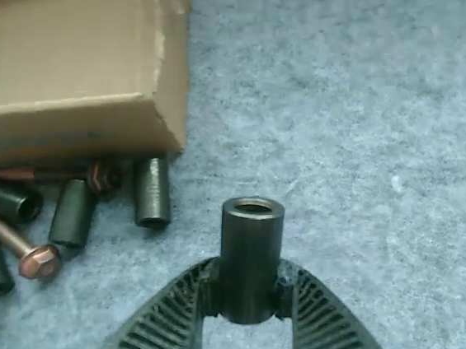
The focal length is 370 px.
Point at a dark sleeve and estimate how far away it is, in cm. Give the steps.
Position in the image: (251, 256)
Opposite edges: (246, 323), (254, 196)
Apparent size = √((254 - 246)² + (323 - 196)²) = 127 px
True size ≈ 3.7 cm
Depth = focal length · true size / apparent size = 370 · 3.7 / 127 = 10.8 cm
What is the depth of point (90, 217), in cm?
20.3
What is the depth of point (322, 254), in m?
0.19
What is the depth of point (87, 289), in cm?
19.5
